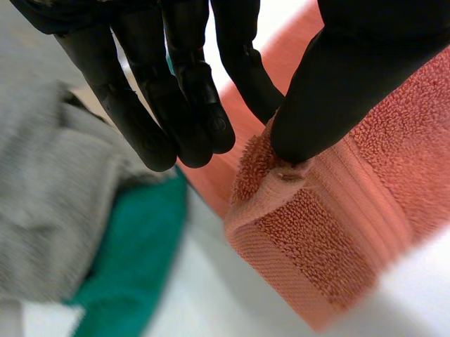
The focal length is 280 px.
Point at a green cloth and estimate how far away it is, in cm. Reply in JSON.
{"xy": [126, 280], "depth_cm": 23.0}
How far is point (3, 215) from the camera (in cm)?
24.5
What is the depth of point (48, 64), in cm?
53.9
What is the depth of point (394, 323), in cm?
18.4
